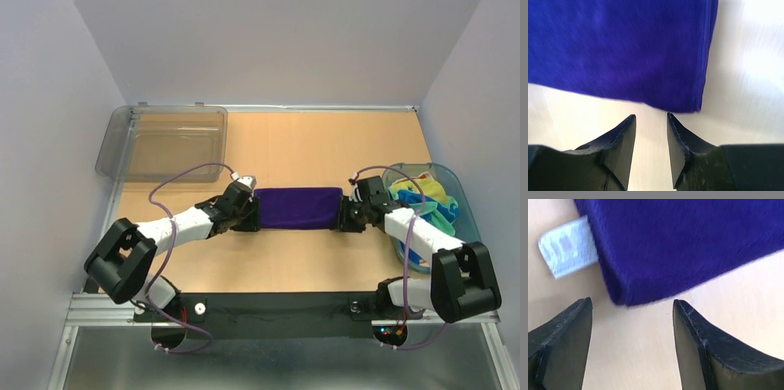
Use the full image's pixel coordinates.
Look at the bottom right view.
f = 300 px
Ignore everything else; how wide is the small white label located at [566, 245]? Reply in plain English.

Best guess: 0.028 meters.

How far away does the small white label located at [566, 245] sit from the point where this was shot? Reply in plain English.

0.159 meters, roughly.

